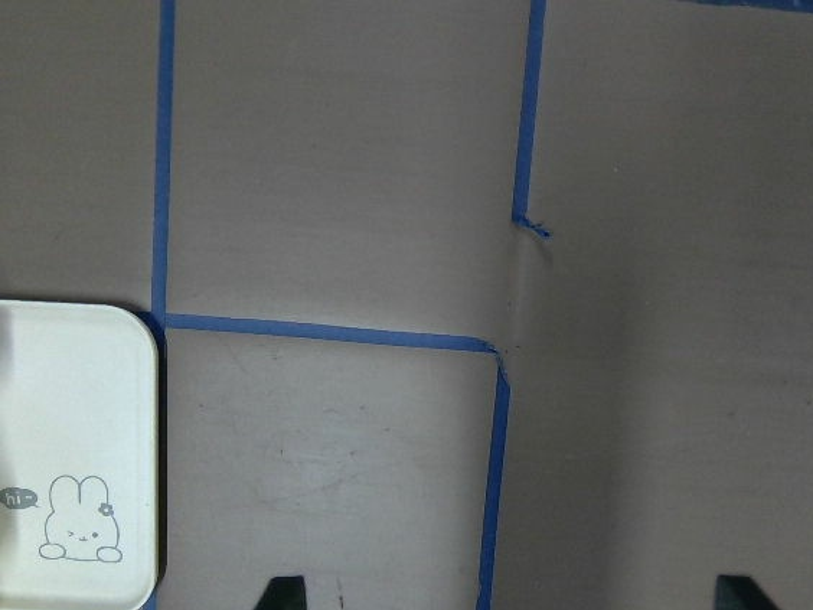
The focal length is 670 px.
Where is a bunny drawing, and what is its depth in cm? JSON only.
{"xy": [81, 529], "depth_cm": 47.5}
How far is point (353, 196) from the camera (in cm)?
44.8
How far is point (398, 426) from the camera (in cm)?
46.6
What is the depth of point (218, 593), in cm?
48.2
